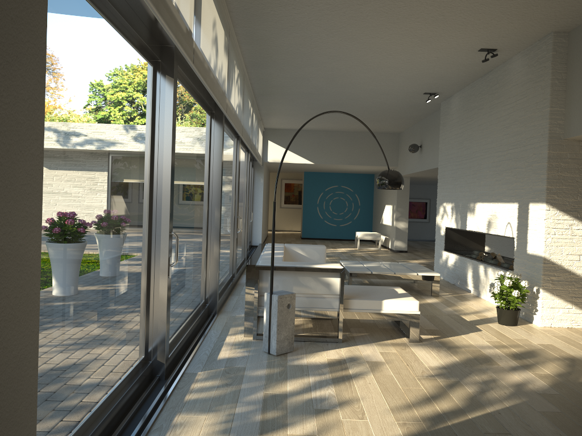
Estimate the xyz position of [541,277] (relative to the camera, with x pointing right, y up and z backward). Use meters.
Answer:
(2.60, -0.68, -5.22)

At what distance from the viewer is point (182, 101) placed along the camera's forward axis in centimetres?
382

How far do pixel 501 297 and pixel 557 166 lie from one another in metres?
1.48

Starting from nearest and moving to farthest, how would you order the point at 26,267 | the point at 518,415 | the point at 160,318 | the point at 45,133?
the point at 26,267 < the point at 45,133 < the point at 518,415 < the point at 160,318

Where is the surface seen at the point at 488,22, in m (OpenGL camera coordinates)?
(1.95, 1.87, -4.98)

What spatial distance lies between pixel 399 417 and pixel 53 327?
1.93m

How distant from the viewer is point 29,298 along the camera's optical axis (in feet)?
4.42

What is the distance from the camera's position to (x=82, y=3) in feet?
7.07

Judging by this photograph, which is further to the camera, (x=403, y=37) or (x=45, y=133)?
(x=403, y=37)

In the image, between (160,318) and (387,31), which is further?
(387,31)

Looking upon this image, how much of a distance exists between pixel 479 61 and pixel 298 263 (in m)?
3.71

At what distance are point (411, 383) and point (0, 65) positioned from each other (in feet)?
10.2

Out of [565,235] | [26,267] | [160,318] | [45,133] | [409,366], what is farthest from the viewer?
[565,235]

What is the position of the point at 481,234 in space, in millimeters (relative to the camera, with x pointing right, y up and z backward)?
(3196, -390, -8446)

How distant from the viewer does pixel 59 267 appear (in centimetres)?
203

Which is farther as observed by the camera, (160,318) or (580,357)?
(580,357)

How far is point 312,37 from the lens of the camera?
5.64m

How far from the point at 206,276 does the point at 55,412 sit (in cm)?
320

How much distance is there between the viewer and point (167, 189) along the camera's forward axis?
3.34 m

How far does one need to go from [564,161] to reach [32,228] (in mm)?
5240

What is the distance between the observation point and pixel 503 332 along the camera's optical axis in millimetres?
4942

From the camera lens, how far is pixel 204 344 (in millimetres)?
4173

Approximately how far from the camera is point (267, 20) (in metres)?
5.15
